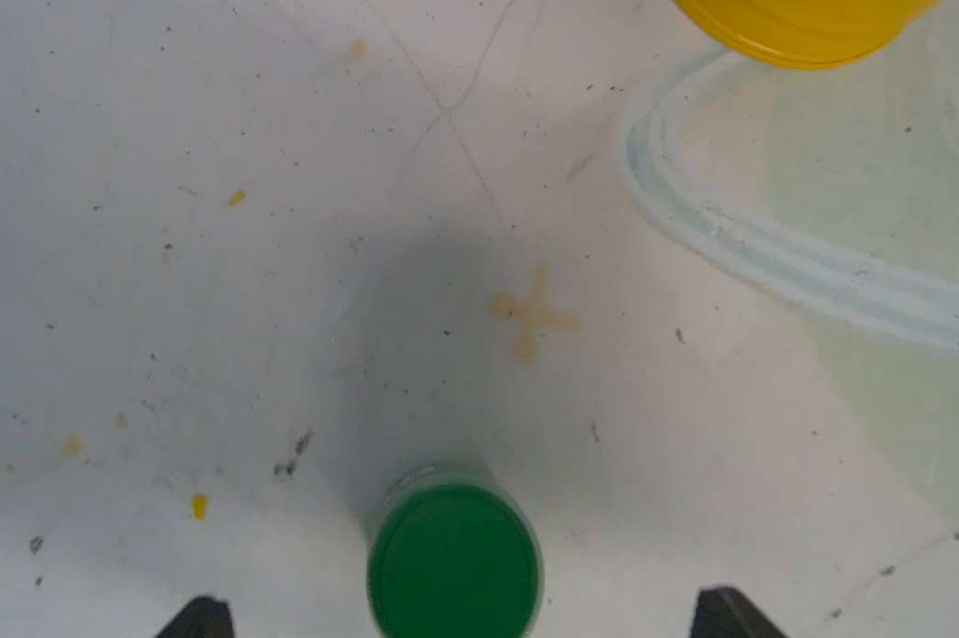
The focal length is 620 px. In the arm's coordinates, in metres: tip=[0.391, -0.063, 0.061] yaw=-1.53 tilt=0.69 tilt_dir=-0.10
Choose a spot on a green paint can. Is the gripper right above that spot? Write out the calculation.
Green paint can: pixel (457, 550)
Going straight down, the gripper lands at: (451, 567)
Gap right in the picture ~ 0.001 m
Gap up in the picture ~ 0.003 m
Picture right, in the arm's axes = (cos(yaw), sin(yaw)) = (cos(-1.53), sin(-1.53)) = (0.041, -0.999)
Picture up, in the arm's axes = (-sin(yaw), cos(yaw)) = (0.999, 0.041)
Move = gap right * picture right + gap up * picture up = 0.001 * (0.041, -0.999) + 0.003 * (0.999, 0.041) = (0.003, -0.001) m
New position = tip + move = (0.391, -0.063) + (0.003, -0.001) = (0.394, -0.064) m
Distance to move = sqrt(0.003**2 + (-0.001)**2) = 0.003 m
Lined up (within 0.02 m)? 0.003 < 0.02, so yes
